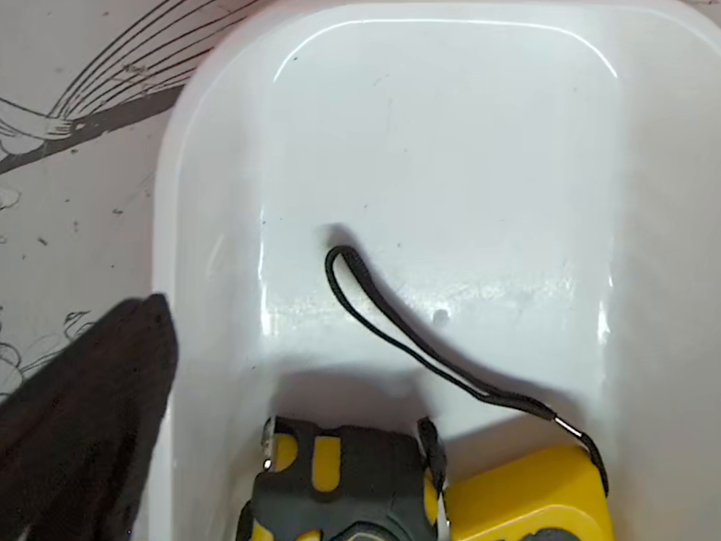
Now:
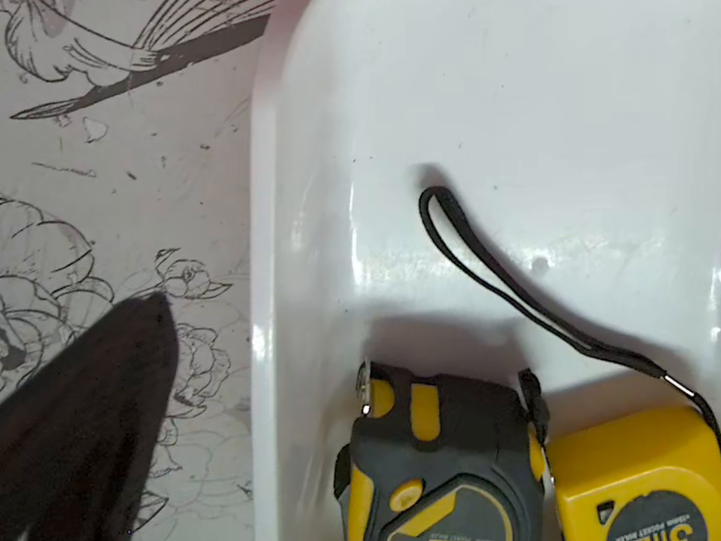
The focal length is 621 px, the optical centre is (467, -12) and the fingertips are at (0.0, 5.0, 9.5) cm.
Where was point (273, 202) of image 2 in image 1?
[173, 267]
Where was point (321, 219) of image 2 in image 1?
[230, 280]
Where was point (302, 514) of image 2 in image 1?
out of view
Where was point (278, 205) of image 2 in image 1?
[179, 269]
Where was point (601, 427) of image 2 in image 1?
[495, 470]
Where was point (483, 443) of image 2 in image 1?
[379, 491]
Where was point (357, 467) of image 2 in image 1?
[258, 522]
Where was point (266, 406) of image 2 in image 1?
[164, 464]
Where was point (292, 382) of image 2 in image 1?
[195, 440]
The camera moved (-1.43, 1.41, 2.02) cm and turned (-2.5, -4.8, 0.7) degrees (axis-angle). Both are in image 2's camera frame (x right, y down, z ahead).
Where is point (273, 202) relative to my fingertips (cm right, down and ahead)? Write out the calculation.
In image 1: (173, 267)
Lens distortion: small, but non-square pixels can throw off triangulation
Depth by eye ≈ 13.8 cm
Right of the camera ≈ -4.3 cm
Down from the camera ≈ 4.4 cm
Offset = (right, down, depth) - fingertips = (-4.3, 4.4, 13.8) - (0.0, 5.0, 9.5) = (-4.3, -0.6, 4.3) cm
If I closed now, would that point be between the fingertips? no
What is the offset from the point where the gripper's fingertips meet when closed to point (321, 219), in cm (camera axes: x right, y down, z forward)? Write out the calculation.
In image 1: (230, 280)
Lens distortion: small
With the camera's turn undone = (230, 280) rotated by (2.5, 4.8, -0.7) degrees = (295, 243)
Disparity in x = 295 - 321 = -26 px
Pixels from centre = 295 - 467 = -172 px
Depth = (focal length · move right - pixels from centre · move ahead) / disparity = (621 · (-1.43) - (-172) · 2.02) / (-26) = (-888.03 - (-347.44)) / (-26) = -540.59 / (-26) = 20.8 cm
Right of the camera ≈ -4.9 cm
Down from the camera ≈ 7.3 cm
Offset = (right, down, depth) - fingertips = (-4.9, 7.3, 20.8) - (0.0, 5.0, 9.5) = (-4.9, 2.3, 11.3) cm
If I closed now, would that point be between the fingertips? no
